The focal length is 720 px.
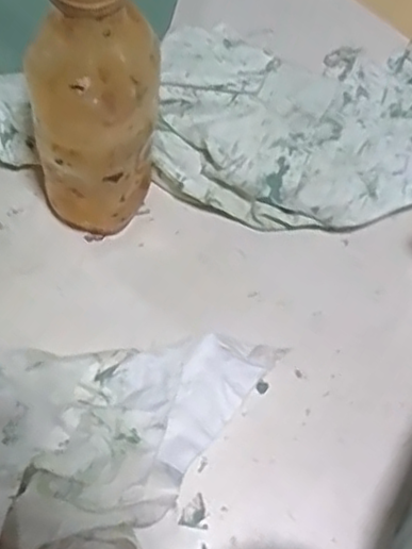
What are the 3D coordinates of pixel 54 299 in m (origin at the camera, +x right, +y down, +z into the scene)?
(-0.099, 0.016, 0.462)

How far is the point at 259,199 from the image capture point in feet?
1.550

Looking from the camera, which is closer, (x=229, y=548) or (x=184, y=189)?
(x=229, y=548)

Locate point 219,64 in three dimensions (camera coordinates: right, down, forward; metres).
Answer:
(0.008, -0.139, 0.484)

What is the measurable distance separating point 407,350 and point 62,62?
27.8 centimetres

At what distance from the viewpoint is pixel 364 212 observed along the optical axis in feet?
1.560

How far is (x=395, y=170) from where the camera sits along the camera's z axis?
19.18 inches

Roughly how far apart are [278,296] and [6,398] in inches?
7.26

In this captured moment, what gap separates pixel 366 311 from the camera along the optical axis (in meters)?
0.483

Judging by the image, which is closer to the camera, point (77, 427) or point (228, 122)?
point (77, 427)

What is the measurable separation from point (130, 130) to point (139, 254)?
12.0cm

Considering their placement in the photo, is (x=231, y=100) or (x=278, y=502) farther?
(x=231, y=100)

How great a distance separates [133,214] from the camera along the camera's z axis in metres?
0.489

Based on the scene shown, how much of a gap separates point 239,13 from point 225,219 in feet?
0.593

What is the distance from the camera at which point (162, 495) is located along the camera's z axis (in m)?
0.416

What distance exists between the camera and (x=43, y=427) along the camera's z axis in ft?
1.333

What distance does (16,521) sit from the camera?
0.362 m

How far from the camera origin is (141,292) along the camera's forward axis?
0.467 metres

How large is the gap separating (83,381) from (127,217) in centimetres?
12.1

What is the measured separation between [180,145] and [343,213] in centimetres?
11.7

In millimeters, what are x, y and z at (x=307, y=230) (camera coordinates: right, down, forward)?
(66, -29, 497)
